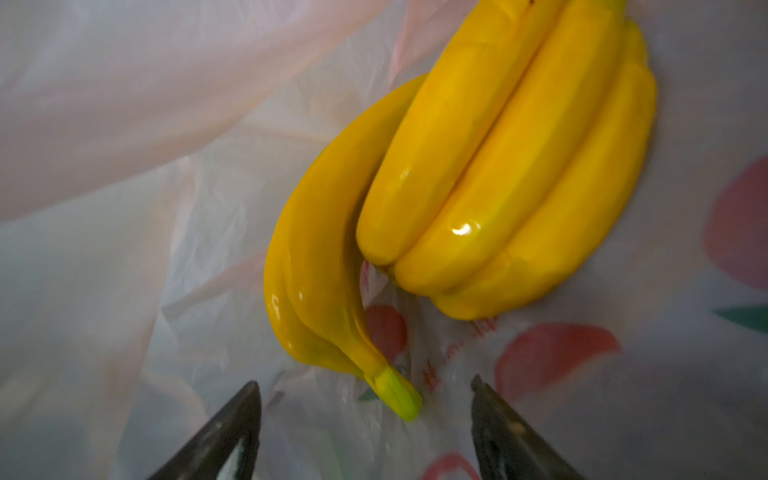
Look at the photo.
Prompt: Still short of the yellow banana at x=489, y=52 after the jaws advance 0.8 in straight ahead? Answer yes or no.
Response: Yes

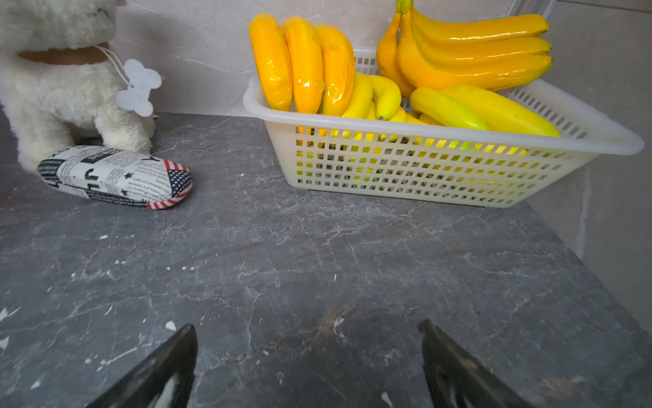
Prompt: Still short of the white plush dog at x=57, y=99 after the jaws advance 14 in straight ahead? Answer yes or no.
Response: No

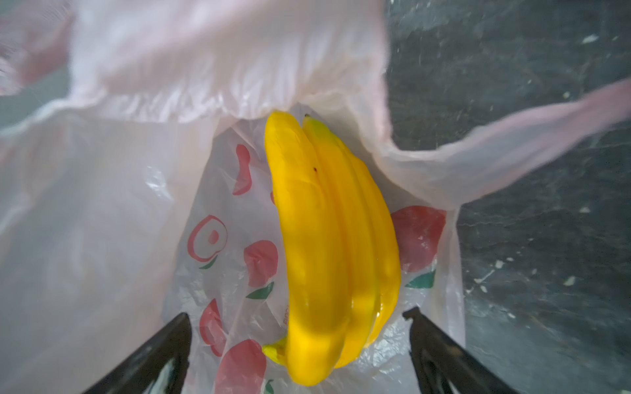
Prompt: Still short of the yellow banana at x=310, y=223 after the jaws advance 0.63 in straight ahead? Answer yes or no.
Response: Yes

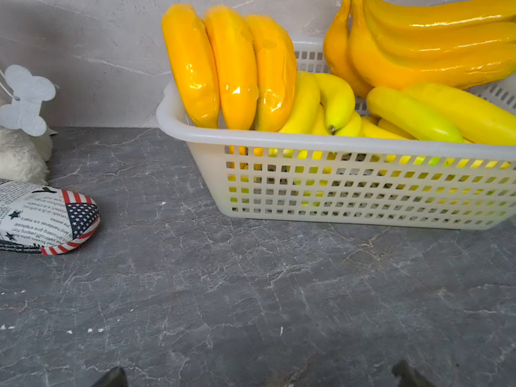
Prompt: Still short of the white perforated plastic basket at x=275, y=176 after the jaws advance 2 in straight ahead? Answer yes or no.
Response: Yes

